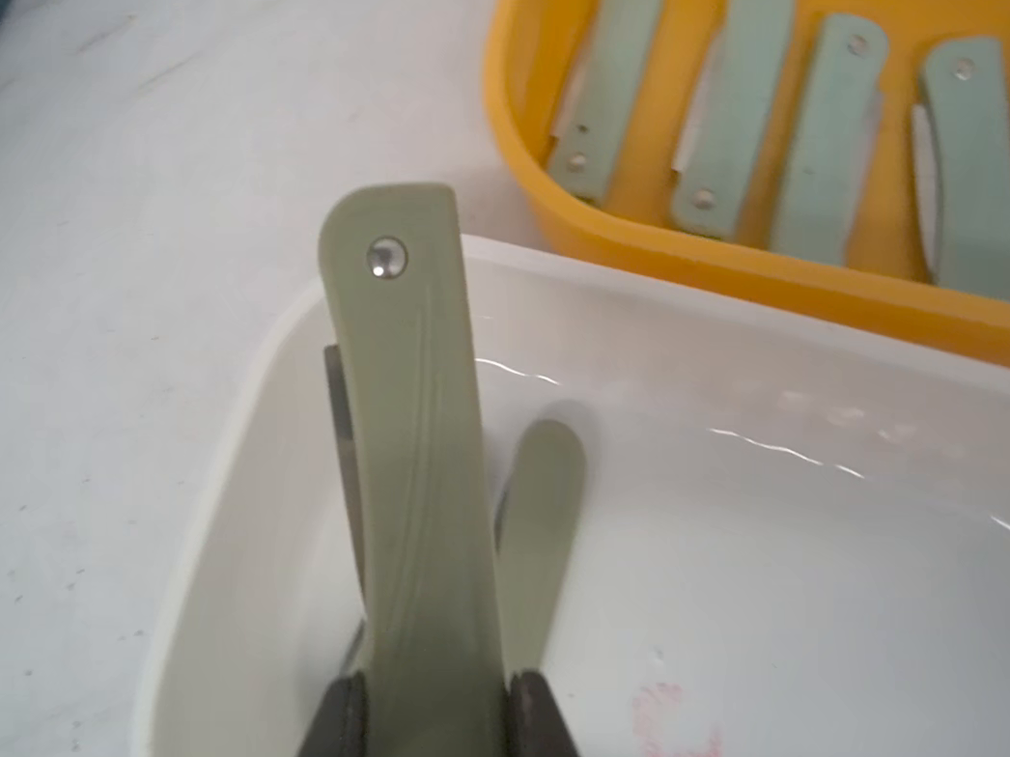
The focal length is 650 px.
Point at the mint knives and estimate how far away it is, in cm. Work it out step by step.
Location: (831, 132)
Opposite edges: (794, 129), (873, 148)
Span in pixels = sqrt((873 - 794)**2 + (148 - 129)**2) = 81 px
True span ~ 2.6 cm
Depth = focal length * true span / span in pixels = 650 * 2.6 / 81 = 20.9 cm
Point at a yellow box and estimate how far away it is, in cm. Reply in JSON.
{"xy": [537, 16], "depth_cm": 19.8}
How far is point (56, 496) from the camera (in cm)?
23.8
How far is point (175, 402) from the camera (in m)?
0.239
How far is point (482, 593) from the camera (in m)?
0.086
